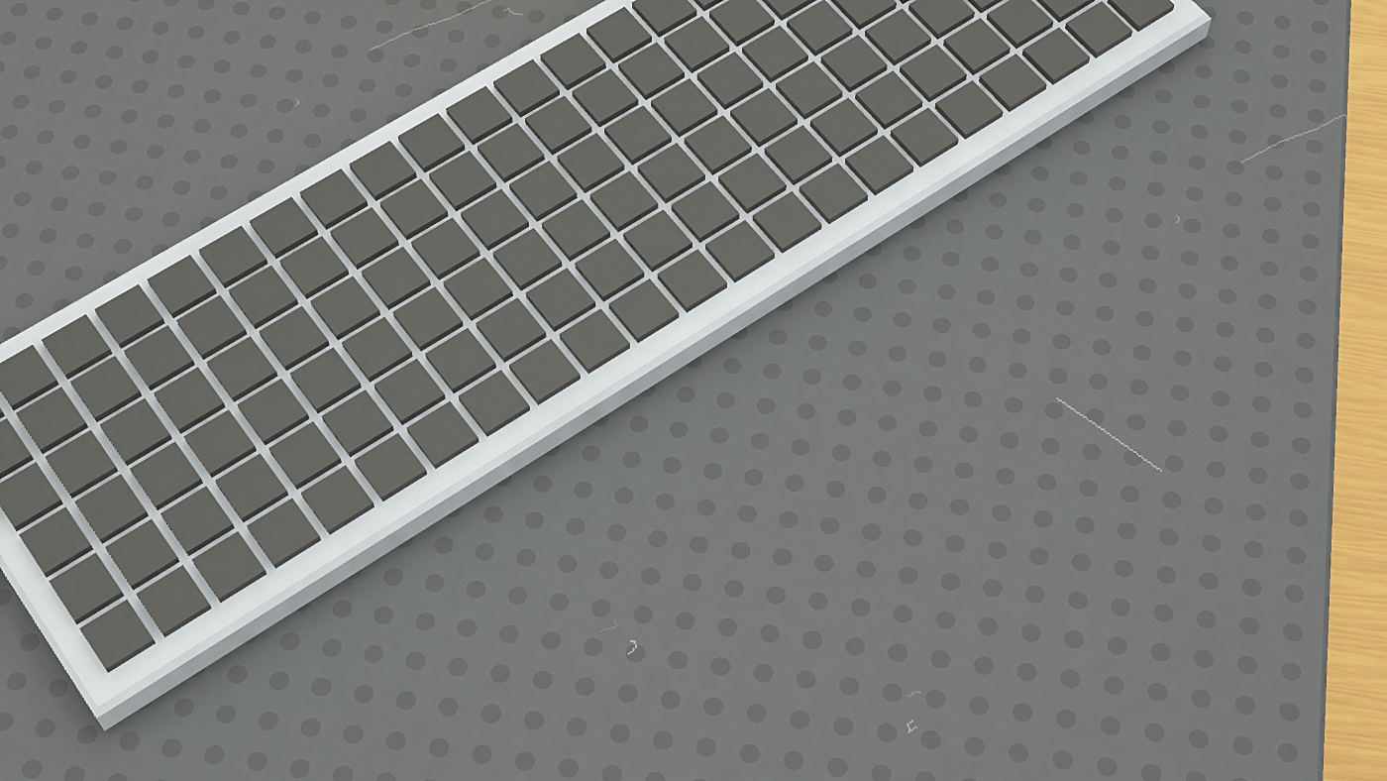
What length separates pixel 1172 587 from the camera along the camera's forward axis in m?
0.710

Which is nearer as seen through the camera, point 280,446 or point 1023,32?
point 280,446

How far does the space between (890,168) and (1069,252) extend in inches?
2.57

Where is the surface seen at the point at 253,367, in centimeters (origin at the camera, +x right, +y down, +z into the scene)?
(-13.8, -0.7, 73.1)

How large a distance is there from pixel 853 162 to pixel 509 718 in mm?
217

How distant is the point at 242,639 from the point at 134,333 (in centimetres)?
10.9

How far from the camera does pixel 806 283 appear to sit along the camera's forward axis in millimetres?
759

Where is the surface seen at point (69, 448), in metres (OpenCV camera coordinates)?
(-0.192, 0.018, 0.717)

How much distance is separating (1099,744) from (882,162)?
205mm

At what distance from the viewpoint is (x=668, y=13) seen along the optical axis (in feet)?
2.622

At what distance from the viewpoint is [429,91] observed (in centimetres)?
80.5

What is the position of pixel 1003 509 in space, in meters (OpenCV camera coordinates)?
(0.096, 0.037, 0.723)

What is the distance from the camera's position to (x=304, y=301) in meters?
0.747

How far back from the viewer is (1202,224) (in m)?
0.775

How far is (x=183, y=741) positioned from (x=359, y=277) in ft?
0.523

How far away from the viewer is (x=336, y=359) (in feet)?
2.403

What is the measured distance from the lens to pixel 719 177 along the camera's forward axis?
76.5 centimetres

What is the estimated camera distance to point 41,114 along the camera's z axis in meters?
0.802

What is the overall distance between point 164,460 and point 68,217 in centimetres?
11.3
